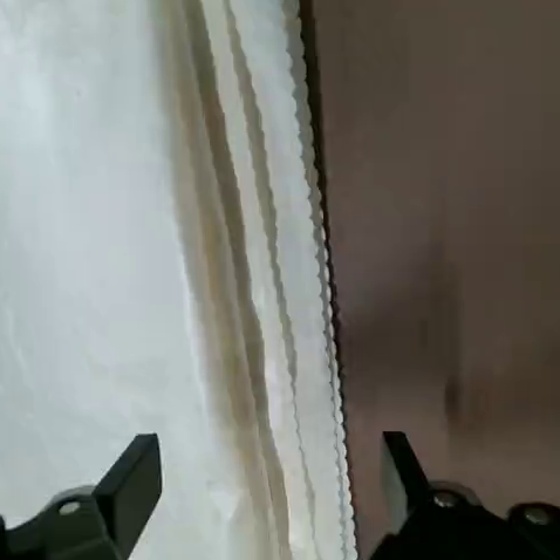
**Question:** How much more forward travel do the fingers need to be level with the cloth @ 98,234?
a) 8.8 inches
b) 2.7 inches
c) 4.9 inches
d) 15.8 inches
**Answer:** b)

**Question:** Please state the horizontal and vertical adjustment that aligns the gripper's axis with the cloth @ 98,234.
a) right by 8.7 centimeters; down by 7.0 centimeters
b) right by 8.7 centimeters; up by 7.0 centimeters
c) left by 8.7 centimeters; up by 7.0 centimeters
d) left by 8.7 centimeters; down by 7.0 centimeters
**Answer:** c)

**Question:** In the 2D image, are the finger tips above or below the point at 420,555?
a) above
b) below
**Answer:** a)

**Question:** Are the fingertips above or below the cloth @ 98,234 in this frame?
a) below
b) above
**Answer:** a)

